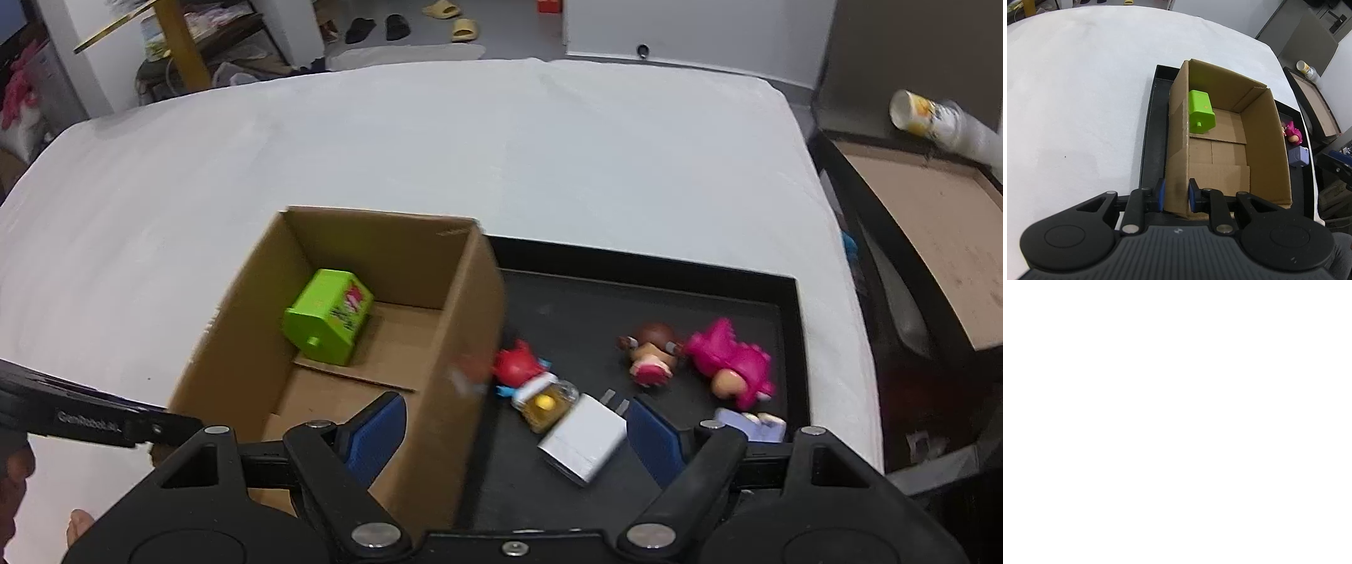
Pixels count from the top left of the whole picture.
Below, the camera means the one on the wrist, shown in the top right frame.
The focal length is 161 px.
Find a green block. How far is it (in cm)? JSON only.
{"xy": [1201, 112], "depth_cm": 22.4}
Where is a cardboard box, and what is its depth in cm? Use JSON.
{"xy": [1263, 138], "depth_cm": 23.7}
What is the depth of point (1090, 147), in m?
0.221
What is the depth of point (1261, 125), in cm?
24.4
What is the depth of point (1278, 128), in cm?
20.7
